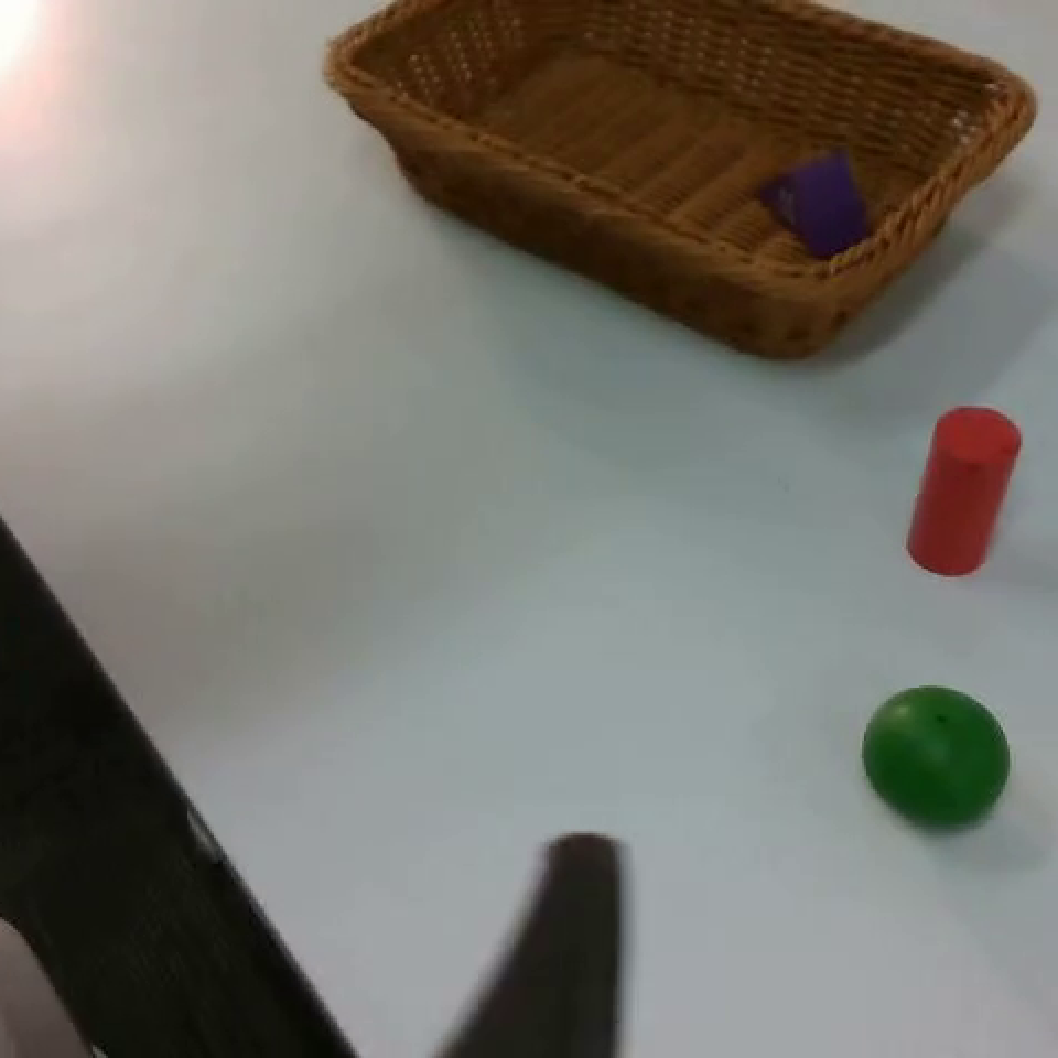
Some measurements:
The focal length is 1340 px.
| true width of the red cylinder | 28 millimeters. |
